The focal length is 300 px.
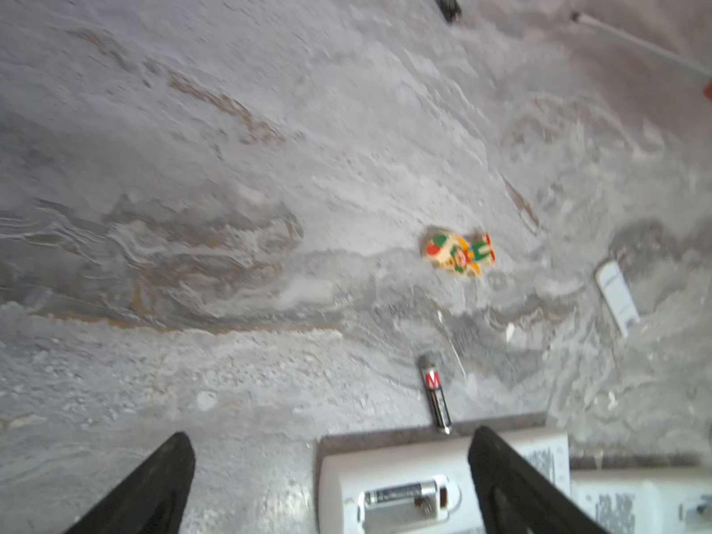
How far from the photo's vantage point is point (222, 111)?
179 mm

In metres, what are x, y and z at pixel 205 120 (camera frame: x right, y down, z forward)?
(-0.091, -0.082, 0.175)

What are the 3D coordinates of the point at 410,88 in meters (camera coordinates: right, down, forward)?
(0.039, -0.122, 0.228)

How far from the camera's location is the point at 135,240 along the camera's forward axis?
6.12 inches

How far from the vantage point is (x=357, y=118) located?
0.690ft

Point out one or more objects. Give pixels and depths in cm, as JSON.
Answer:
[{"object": "white rectangular plastic remote control", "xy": [341, 466], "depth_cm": 16.6}]

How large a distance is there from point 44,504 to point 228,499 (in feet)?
0.28

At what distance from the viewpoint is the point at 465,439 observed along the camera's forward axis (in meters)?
0.21

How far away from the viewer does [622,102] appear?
0.31 metres

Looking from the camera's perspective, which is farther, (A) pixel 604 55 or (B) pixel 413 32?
(A) pixel 604 55

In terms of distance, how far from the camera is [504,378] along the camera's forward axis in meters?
0.23

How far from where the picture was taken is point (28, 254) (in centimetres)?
13.8

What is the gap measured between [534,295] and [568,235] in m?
0.06

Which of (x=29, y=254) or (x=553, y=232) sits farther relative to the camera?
(x=553, y=232)

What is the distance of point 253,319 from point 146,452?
84mm

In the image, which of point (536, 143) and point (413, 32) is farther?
point (536, 143)

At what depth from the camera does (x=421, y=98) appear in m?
0.23

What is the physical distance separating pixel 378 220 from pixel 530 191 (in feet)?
0.46
